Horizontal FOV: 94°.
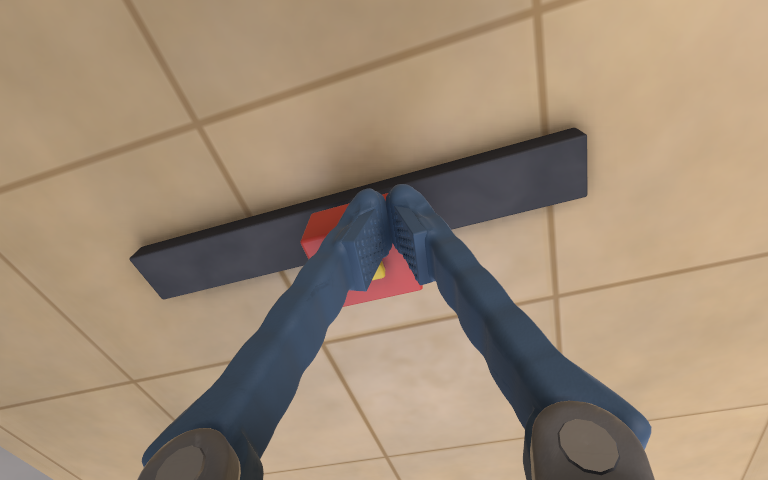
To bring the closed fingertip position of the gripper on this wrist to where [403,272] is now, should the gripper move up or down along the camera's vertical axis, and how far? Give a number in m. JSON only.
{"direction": "down", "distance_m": 0.031}

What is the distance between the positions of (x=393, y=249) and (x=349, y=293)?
0.141 feet

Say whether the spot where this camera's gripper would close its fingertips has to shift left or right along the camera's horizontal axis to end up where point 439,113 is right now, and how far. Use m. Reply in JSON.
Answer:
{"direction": "right", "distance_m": 0.033}

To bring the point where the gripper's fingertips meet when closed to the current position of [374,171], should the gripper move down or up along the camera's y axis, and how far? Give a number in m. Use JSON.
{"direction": "up", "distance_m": 0.037}

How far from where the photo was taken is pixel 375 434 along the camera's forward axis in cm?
43.7

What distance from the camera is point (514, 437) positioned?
435 mm

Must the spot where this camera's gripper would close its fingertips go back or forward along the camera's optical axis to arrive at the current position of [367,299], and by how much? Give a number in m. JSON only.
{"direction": "forward", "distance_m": 0.052}

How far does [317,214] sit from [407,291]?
75mm

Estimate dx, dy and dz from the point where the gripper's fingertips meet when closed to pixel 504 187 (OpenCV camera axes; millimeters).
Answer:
(78, -23, 66)

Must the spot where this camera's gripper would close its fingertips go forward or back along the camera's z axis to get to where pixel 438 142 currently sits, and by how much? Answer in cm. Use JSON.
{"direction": "forward", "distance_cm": 6.8}

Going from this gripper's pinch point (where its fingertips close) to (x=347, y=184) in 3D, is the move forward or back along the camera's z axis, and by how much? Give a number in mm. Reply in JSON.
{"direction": "forward", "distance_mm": 86}

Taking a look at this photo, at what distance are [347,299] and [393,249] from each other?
4.8cm

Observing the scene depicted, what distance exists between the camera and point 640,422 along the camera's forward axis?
0.222 ft

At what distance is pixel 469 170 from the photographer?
0.774ft

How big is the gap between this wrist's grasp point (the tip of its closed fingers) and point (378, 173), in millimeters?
89

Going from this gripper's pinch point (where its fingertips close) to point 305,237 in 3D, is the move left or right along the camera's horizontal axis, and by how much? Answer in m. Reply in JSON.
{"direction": "left", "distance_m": 0.048}

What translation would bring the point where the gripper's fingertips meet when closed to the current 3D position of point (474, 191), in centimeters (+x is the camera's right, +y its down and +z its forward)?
(5.9, -2.1, 6.8)

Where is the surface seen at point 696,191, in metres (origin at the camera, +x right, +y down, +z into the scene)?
(0.225, -0.035, 0.260)

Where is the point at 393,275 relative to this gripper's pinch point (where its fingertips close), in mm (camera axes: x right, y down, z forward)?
(3, 33, 41)

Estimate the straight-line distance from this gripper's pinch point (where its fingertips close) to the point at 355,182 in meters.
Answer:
0.093
